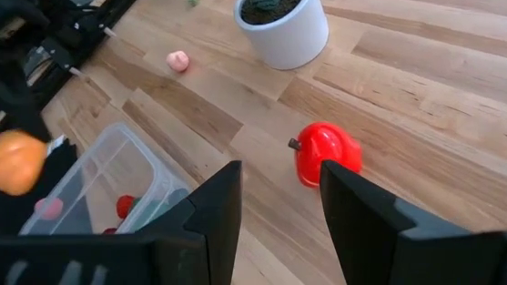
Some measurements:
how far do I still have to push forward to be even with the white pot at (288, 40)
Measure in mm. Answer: 237 mm
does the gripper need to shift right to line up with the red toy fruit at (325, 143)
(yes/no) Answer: Yes
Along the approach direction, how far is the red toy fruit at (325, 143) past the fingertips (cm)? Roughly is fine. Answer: 13 cm
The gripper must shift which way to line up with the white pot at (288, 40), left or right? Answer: Right
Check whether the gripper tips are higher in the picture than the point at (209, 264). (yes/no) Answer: Yes
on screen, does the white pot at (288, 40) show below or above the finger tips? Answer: Above
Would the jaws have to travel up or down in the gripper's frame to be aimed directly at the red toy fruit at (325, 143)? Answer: Down
